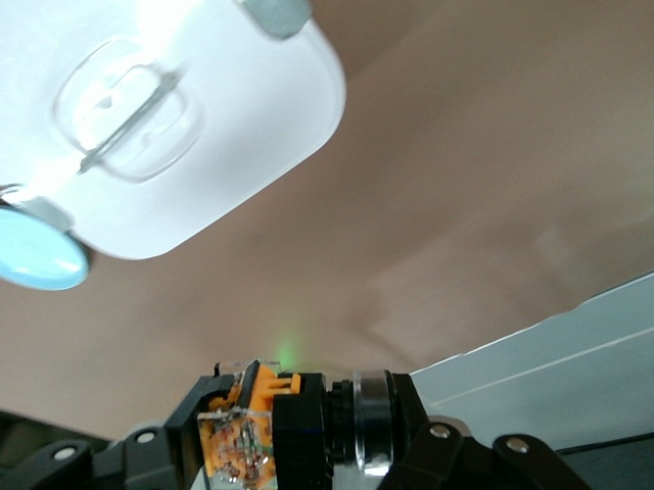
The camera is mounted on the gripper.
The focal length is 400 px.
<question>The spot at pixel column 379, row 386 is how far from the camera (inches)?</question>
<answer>It's roughly 5.4 inches from the lens.</answer>
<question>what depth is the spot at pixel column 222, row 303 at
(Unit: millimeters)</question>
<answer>About 759 millimeters.</answer>
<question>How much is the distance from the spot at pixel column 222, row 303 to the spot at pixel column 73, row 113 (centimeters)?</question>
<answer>roughly 48.2 centimeters</answer>
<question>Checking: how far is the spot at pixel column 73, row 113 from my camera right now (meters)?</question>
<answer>Depth: 0.332 meters.</answer>
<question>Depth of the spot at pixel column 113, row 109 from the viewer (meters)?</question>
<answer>0.328 meters from the camera.</answer>
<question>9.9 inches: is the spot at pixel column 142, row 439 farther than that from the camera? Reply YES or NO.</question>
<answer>NO</answer>
